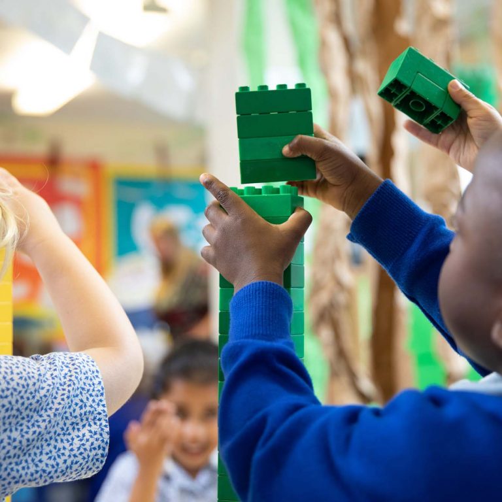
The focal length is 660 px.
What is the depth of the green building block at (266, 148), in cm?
64.5
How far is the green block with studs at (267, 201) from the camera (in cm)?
61.8
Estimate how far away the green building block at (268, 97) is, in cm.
63.2
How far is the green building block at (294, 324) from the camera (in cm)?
62.8
